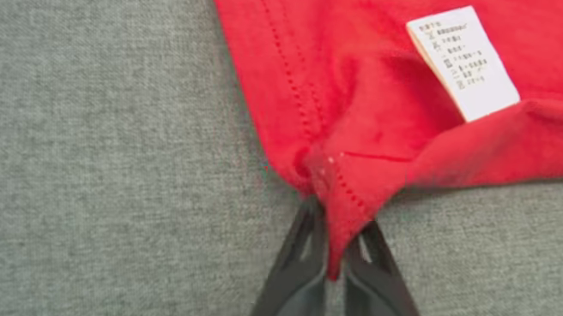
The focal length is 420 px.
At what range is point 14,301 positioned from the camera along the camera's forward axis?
9.3 cm

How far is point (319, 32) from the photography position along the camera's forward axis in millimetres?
128

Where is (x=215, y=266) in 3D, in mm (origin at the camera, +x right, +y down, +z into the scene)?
(-16, 26, 100)

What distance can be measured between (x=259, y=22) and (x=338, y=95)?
0.03 m

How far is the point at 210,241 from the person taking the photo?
0.10m

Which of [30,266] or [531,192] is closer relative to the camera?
[30,266]

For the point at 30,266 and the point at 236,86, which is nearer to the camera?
the point at 30,266

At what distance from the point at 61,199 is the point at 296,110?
0.201 feet

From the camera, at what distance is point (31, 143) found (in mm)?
105

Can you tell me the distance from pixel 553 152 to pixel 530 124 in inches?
0.48

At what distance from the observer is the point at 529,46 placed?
13.4 centimetres

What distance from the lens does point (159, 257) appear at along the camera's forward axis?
0.10 meters

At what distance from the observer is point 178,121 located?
4.40 inches

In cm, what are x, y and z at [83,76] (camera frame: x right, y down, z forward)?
(-5.0, -2.1, 11.3)

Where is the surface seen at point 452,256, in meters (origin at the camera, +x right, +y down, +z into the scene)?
(0.045, 0.026, 0.106)

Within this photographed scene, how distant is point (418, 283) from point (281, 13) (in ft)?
0.28

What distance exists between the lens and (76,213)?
10.1cm

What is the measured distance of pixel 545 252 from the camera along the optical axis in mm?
110

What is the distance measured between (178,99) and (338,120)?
4.3 centimetres

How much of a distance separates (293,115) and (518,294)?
0.256 feet

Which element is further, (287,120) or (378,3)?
(378,3)
